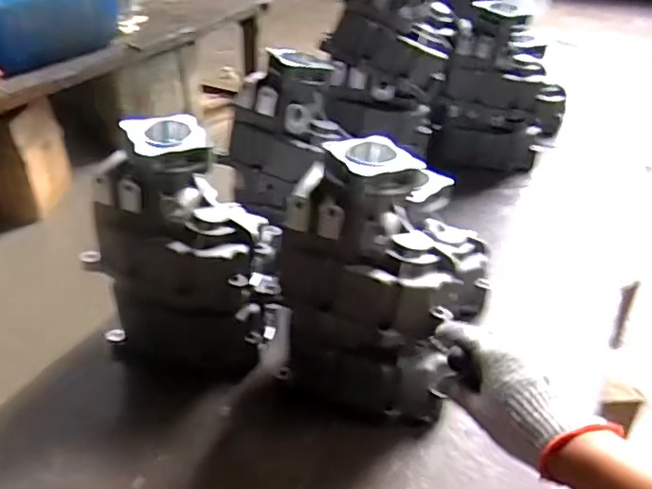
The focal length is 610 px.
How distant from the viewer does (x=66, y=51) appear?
1702mm

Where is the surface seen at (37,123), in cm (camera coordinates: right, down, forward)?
(-84.2, -35.3, 177.6)

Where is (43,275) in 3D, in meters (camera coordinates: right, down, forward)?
(-0.836, 0.091, 1.798)

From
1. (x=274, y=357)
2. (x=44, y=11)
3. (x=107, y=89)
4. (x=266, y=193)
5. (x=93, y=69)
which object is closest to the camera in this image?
(x=274, y=357)

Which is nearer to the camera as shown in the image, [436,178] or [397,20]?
[436,178]

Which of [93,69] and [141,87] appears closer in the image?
[93,69]

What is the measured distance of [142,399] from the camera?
0.81 metres

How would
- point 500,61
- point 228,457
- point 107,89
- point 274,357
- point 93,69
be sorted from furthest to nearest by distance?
point 107,89
point 93,69
point 500,61
point 274,357
point 228,457

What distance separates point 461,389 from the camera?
48.7 centimetres

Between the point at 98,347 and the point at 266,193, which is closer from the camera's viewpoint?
the point at 98,347

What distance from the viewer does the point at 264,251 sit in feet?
2.76

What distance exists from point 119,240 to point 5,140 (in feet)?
3.75

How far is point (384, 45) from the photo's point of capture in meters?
1.09

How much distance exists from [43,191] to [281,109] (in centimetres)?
117.0

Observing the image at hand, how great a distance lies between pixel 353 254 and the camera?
71.5 centimetres

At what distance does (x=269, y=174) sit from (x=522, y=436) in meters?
0.70

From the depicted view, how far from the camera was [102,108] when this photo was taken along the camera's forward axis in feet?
7.22

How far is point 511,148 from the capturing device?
1319 mm

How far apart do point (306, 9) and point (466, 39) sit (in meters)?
1.31

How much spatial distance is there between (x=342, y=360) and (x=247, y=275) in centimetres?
17.1

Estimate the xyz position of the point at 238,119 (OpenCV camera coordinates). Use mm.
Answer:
(-147, -209, 1023)

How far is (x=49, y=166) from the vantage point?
73.29 inches

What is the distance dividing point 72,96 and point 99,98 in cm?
8.9
